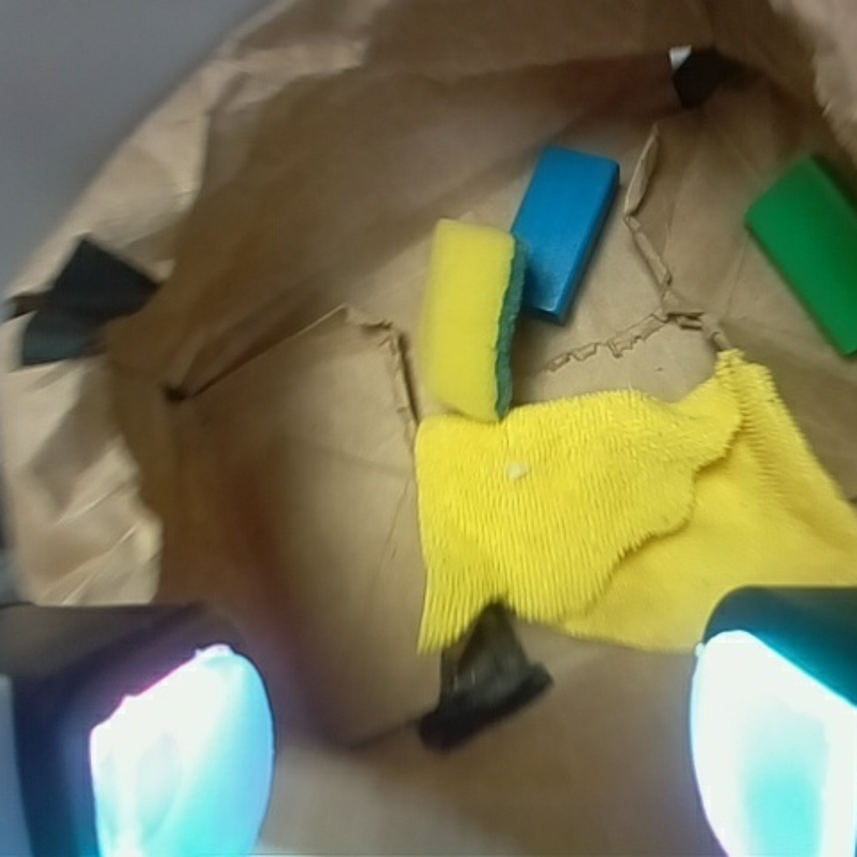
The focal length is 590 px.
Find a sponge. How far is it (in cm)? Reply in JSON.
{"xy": [474, 320], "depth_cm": 19.2}
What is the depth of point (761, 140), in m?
0.200
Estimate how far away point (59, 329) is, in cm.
14.4
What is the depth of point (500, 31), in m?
0.173
